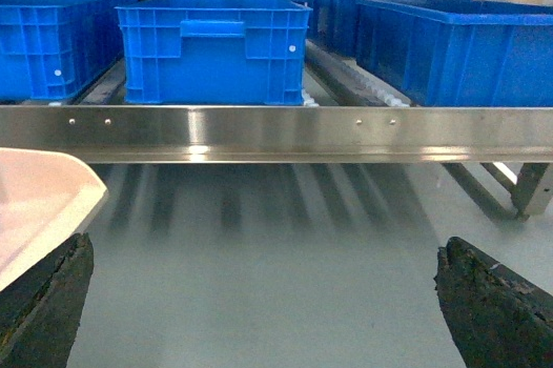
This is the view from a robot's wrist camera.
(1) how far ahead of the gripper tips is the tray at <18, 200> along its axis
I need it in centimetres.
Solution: 15 centimetres
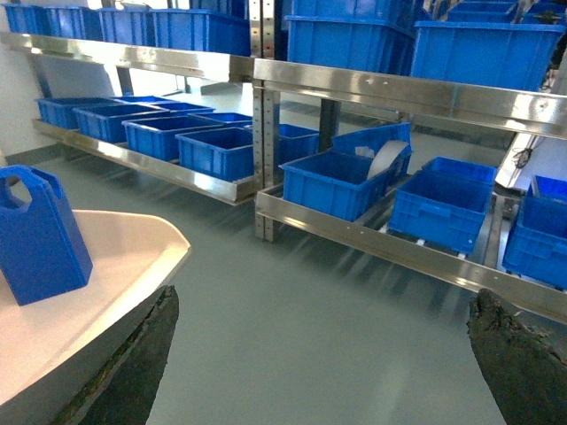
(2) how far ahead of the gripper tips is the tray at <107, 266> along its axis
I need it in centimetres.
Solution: 15 centimetres
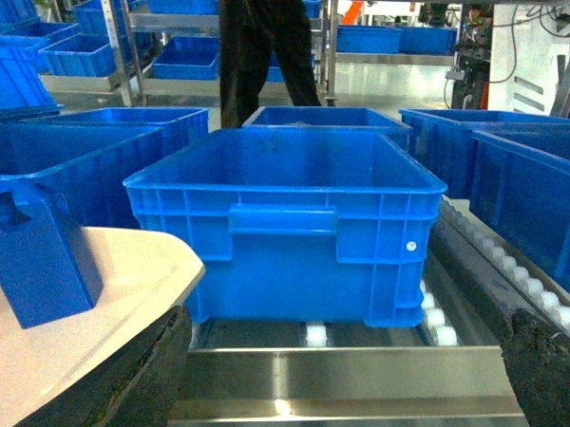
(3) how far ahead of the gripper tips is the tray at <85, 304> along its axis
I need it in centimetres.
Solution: 13 centimetres
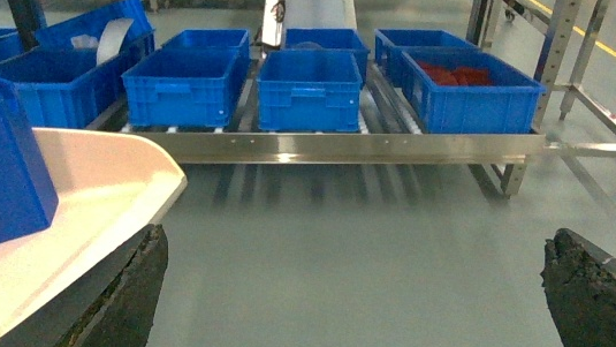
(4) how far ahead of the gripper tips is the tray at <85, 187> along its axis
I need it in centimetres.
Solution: 17 centimetres
